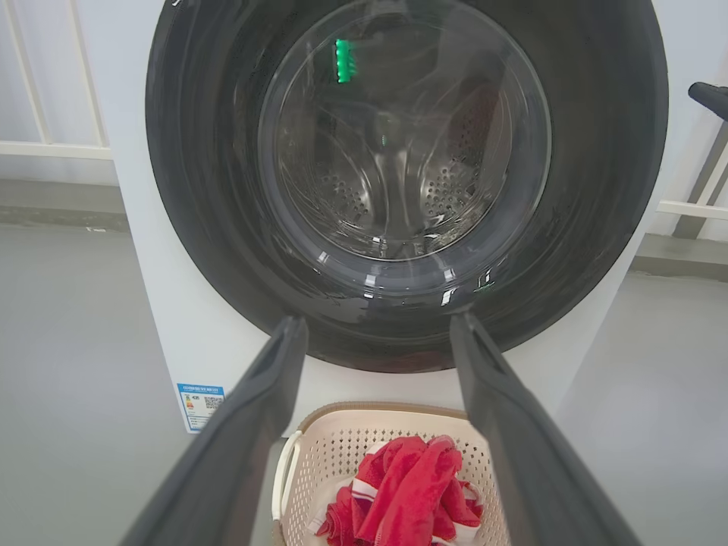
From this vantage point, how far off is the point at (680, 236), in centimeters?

142.0 centimeters

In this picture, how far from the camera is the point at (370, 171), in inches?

16.4 inches

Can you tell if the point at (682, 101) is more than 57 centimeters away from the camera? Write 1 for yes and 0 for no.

0

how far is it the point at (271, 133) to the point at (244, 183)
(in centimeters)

5.7 centimeters

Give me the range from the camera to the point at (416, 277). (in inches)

18.3 inches

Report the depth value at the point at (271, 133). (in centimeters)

37.5 centimeters

